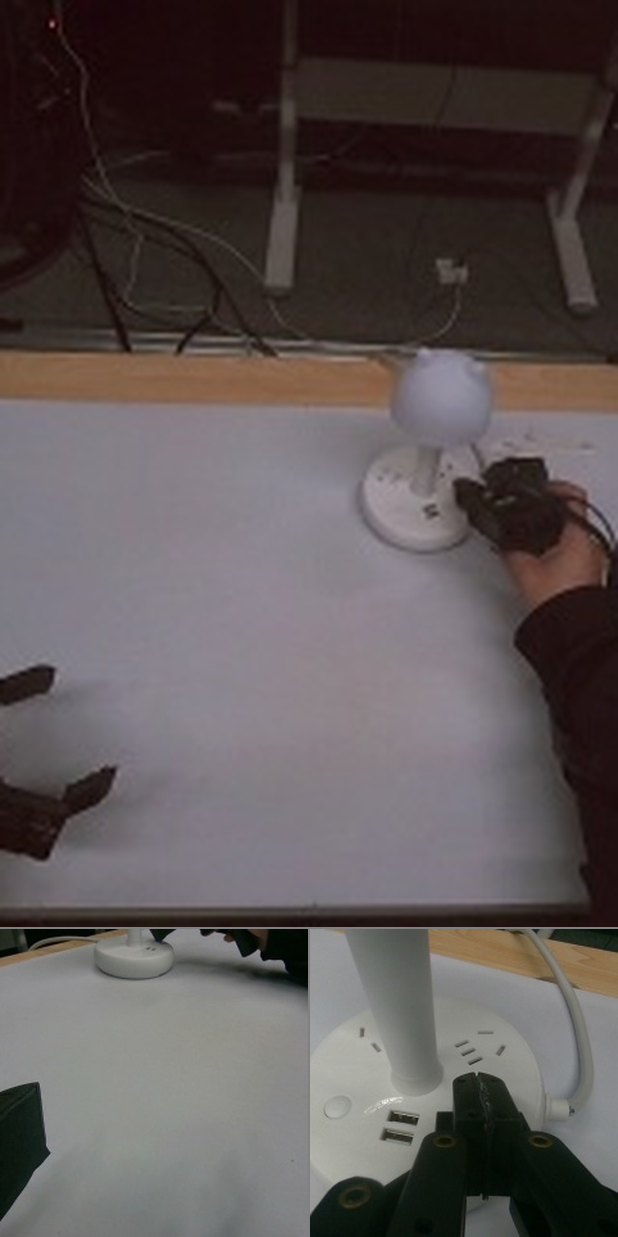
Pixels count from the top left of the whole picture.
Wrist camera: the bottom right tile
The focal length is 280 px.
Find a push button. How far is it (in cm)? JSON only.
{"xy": [336, 1106], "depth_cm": 12.5}
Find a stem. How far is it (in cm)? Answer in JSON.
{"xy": [395, 1006], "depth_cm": 9.0}
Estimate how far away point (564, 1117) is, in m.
0.136
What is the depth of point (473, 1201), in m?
0.120
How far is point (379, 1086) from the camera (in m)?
0.130
